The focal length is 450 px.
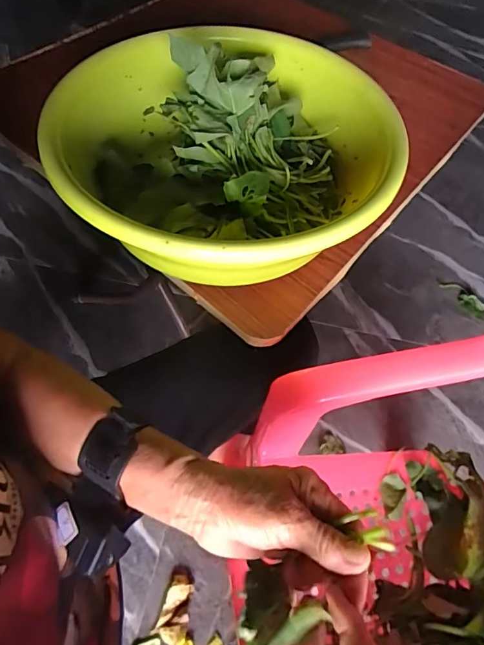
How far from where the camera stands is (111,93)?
49.3cm

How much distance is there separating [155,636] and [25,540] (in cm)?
55.4

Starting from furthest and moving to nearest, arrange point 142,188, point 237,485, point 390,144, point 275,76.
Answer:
point 275,76 > point 142,188 > point 390,144 > point 237,485

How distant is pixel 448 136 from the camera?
602 millimetres

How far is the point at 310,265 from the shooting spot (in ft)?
1.577

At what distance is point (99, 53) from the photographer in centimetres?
45.5

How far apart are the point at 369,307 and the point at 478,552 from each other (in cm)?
59.3

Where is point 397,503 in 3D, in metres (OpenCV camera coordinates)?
(0.170, 0.191, 0.530)

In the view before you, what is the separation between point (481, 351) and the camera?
40.9 centimetres

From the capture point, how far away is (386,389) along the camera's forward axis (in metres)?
0.407

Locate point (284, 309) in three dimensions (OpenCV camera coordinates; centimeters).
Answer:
(4.3, -1.7, 45.5)

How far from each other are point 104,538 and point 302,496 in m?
0.132

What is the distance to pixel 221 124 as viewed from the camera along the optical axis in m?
0.436

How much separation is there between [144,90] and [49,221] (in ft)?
2.279

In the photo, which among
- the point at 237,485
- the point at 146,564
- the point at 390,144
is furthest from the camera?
the point at 146,564

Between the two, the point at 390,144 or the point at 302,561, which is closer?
the point at 302,561

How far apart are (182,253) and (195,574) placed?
61.8 centimetres

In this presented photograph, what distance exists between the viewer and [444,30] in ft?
5.030

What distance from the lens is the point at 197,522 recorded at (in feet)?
1.032

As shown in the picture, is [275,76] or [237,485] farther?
[275,76]

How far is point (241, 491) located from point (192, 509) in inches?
1.40

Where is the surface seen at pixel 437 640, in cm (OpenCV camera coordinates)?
(17.9, 28.3, 46.2)

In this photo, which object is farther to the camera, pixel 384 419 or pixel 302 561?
pixel 384 419
